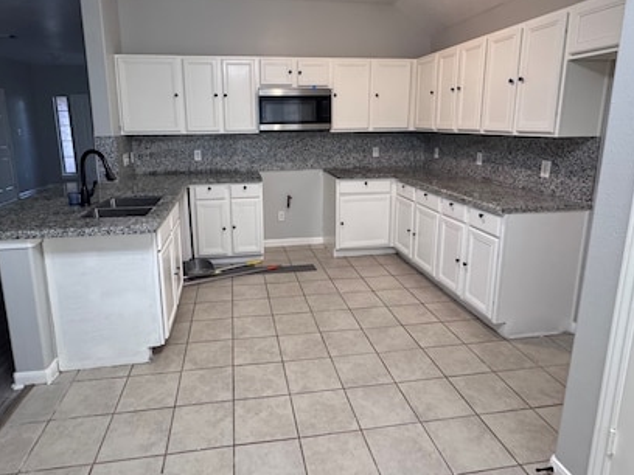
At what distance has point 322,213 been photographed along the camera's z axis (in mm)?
4564

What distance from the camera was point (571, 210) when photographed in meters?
2.59

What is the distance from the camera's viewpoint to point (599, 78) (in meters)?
2.41

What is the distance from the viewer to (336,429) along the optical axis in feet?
6.42

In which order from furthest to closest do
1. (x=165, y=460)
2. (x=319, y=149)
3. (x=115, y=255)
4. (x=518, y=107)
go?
(x=319, y=149), (x=518, y=107), (x=115, y=255), (x=165, y=460)

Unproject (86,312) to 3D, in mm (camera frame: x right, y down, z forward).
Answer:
(-1341, 423, 2241)

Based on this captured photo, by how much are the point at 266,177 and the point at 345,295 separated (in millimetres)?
1712

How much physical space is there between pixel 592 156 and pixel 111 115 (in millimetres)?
3650

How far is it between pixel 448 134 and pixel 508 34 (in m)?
1.44

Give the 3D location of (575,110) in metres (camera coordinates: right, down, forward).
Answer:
(1.58, -0.80, 2.47)

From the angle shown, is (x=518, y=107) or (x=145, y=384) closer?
(x=145, y=384)

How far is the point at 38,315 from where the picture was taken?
2.08 meters

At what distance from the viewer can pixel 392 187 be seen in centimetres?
402

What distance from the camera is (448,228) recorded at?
3156mm

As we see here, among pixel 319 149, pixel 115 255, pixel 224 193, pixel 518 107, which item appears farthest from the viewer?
pixel 319 149

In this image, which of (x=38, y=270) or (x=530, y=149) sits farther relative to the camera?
(x=530, y=149)

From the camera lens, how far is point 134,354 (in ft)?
7.81

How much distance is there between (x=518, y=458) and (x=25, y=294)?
2.49 m

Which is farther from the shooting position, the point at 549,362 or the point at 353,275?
the point at 353,275

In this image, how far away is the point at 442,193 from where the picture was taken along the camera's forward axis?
125 inches

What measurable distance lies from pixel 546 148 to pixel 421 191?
97 cm

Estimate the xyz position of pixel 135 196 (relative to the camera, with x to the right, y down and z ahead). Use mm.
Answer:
(-1334, -314, 2784)

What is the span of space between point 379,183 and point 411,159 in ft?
2.88
